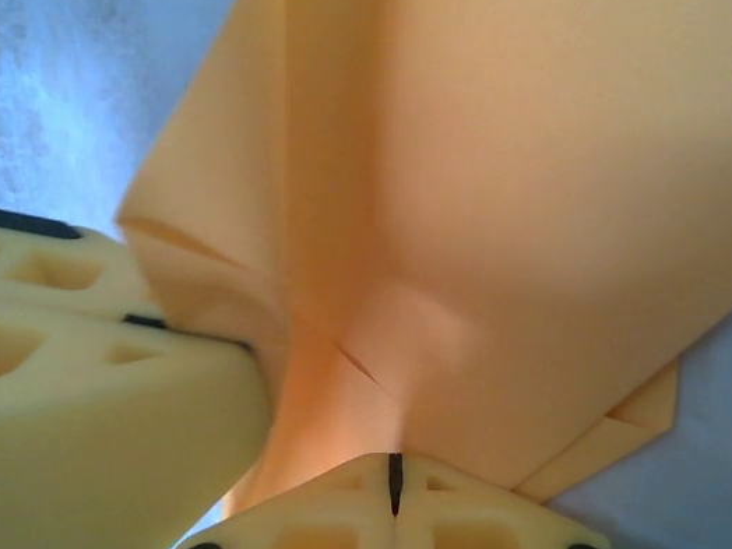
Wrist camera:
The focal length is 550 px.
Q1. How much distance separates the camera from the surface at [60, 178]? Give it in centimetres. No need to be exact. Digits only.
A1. 22

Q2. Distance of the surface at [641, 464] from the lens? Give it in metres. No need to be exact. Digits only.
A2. 0.06

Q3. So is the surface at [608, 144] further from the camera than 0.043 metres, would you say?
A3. Yes.

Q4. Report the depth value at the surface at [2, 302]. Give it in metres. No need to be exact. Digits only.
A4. 0.06

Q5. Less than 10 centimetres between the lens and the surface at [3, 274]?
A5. Yes.

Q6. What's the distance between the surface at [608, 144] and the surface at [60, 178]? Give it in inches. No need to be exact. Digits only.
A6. 9

